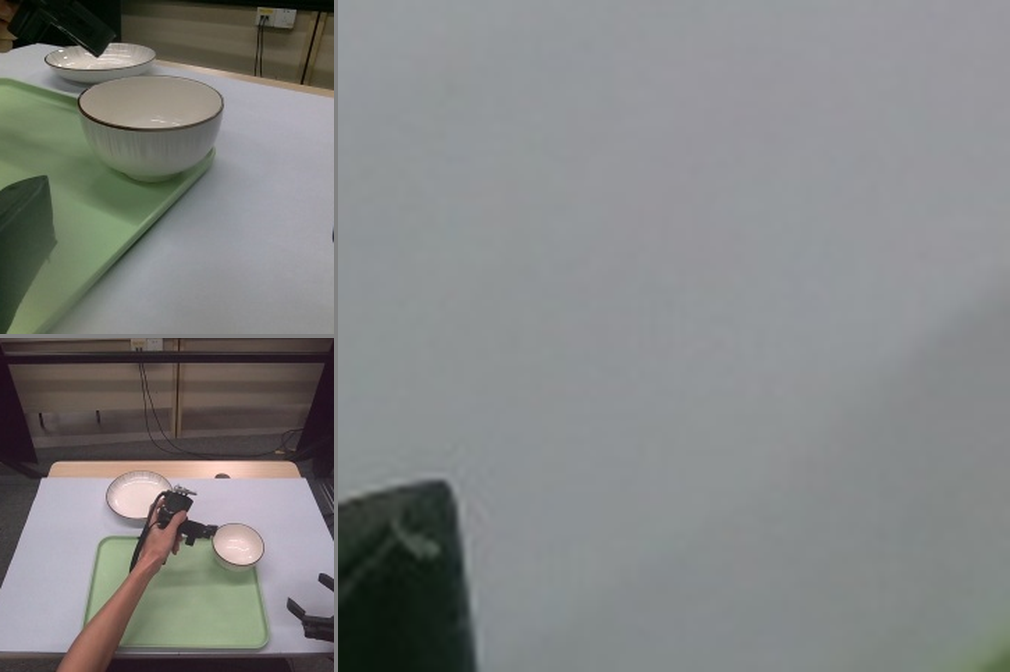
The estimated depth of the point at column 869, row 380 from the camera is 0.20m.
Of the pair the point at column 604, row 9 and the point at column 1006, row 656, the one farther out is the point at column 604, row 9.
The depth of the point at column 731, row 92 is 0.23m.
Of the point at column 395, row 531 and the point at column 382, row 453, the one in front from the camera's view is the point at column 395, row 531.
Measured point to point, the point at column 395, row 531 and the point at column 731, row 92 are 0.16m apart.
